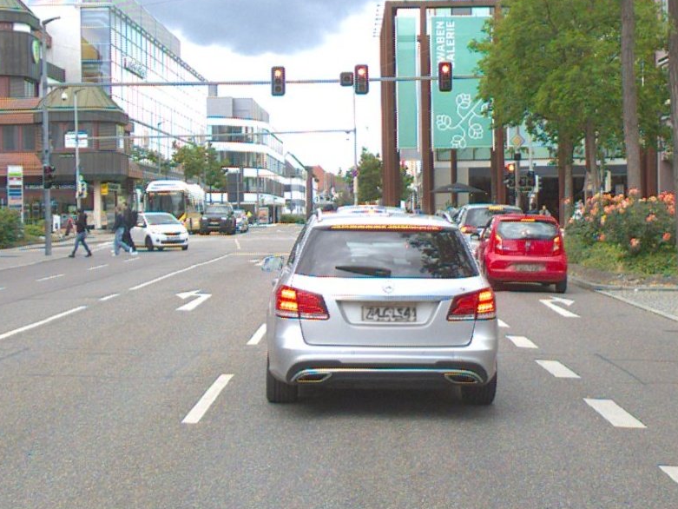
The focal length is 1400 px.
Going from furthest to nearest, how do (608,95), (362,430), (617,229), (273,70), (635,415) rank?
(273,70)
(608,95)
(617,229)
(635,415)
(362,430)

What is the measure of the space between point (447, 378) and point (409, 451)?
1.26 m

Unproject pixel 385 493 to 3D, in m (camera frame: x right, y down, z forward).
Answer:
(0.25, 1.22, 7.56)

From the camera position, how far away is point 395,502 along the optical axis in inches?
289

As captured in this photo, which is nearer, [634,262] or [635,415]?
[635,415]

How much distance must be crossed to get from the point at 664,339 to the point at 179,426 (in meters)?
9.00

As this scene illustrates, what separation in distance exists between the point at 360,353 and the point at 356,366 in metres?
0.09

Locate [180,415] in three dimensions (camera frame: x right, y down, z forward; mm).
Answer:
(-1162, 1128, 10394)

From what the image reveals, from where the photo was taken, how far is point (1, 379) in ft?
40.9

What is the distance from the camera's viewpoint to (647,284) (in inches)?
1072

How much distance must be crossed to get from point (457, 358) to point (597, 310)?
491 inches

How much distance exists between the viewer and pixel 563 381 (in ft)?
40.9

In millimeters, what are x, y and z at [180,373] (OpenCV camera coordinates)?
(-1482, 1053, 13206)

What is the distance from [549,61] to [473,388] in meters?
34.5

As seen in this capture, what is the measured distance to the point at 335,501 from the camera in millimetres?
7321

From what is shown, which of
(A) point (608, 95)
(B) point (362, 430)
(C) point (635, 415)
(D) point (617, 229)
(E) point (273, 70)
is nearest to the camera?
(B) point (362, 430)

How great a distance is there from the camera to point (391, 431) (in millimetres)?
9672

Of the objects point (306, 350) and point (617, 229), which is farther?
point (617, 229)

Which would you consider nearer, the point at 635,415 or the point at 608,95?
the point at 635,415

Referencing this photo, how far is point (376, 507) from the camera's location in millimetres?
7397

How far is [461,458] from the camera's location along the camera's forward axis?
870 centimetres

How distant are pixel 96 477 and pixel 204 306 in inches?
556

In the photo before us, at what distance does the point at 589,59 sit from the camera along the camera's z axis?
41.5m
